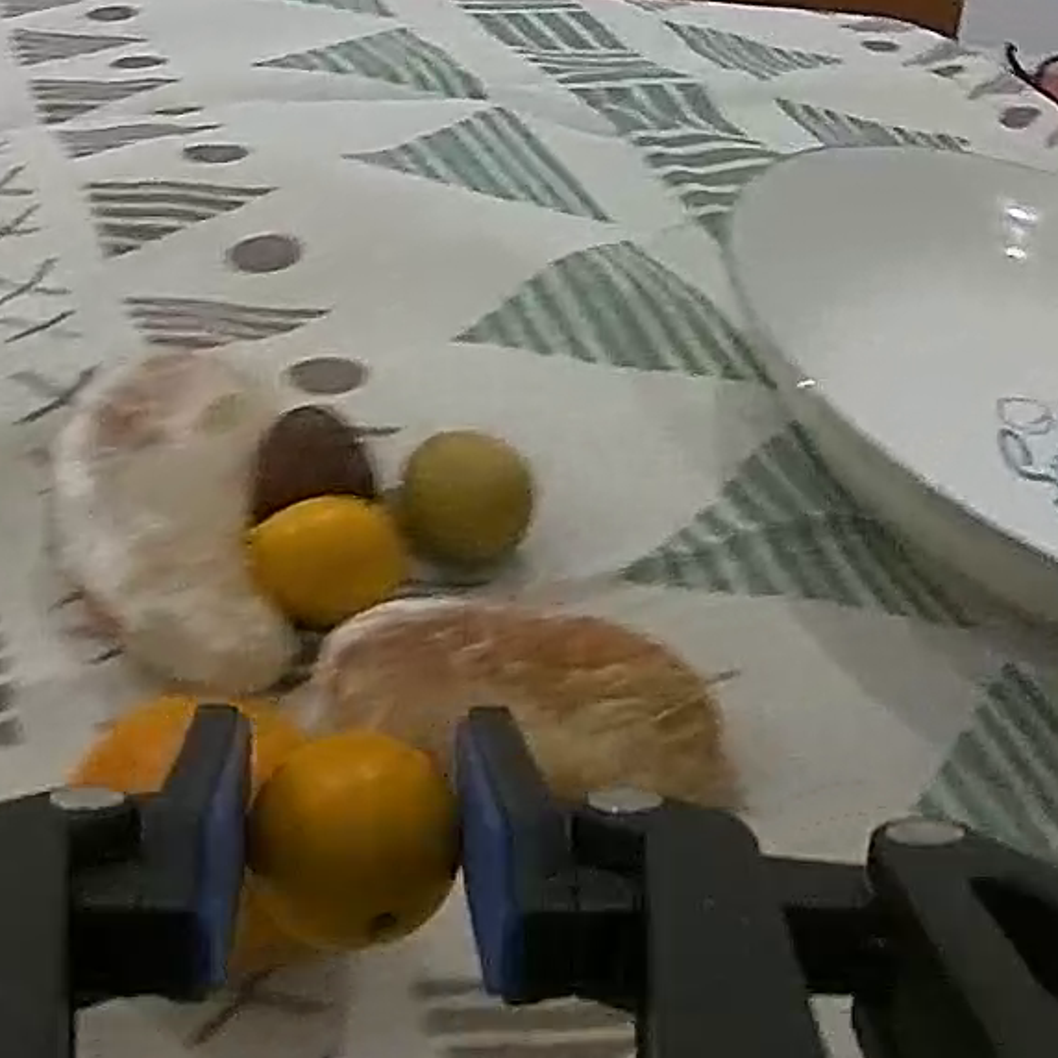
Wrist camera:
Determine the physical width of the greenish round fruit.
The greenish round fruit: about 2.8 centimeters.
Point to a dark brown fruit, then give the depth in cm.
[313, 461], 26.7 centimeters
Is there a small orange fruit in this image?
Yes
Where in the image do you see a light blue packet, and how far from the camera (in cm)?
I'd need a view that shows the light blue packet, and this one doesn't.
